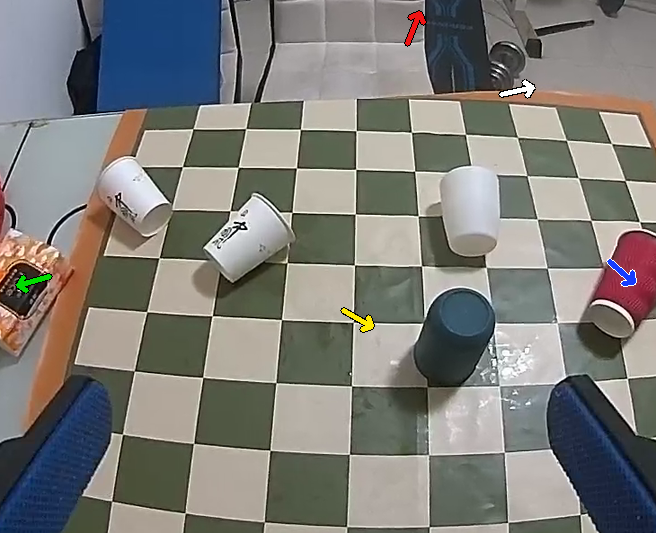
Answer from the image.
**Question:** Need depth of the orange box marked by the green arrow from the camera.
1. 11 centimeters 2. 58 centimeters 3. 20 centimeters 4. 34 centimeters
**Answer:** 2.

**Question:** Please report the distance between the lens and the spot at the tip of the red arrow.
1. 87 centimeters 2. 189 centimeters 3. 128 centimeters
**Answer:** 3.

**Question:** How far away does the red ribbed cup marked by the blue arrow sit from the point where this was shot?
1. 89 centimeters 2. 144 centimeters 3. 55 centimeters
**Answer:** 3.

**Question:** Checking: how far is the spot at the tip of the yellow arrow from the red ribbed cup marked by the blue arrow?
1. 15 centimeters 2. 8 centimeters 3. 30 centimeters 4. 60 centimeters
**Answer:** 3.

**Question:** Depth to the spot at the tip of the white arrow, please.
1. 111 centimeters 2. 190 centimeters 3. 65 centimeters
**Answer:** 2.

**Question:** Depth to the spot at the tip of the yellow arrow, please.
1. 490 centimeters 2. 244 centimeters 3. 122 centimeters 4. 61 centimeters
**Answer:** 4.

